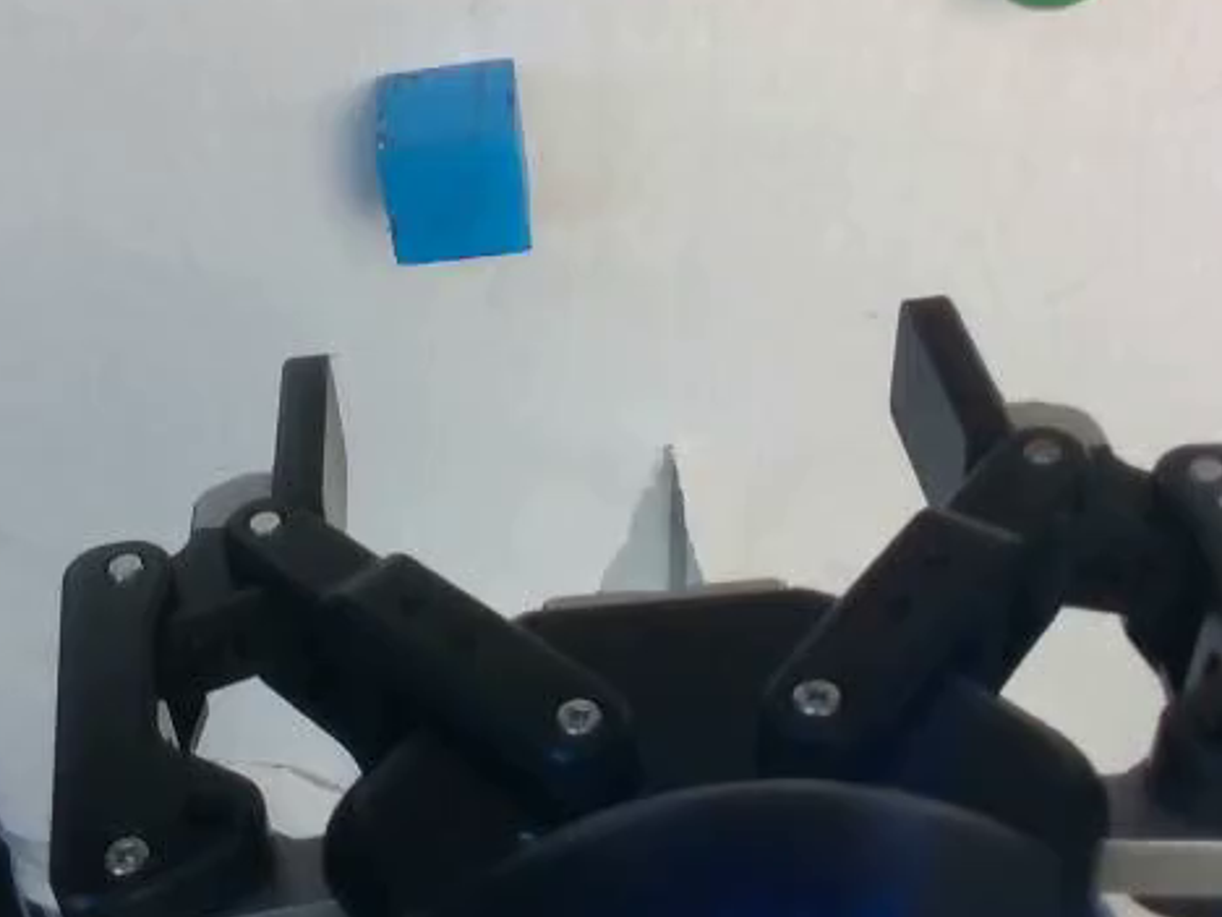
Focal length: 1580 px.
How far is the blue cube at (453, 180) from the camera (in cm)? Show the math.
Actual span: about 6.6 cm
Edge pixels: (440, 69), (462, 256)
Span in pixels = sqrt((462 - 440)^2 + (256 - 69)^2) = 188 px
Distance = focal length * actual span / span in pixels = 1580 * 6.6 / 188 = 55.5 cm
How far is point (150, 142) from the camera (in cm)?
59.5
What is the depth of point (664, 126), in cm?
58.5
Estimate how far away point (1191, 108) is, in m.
0.576
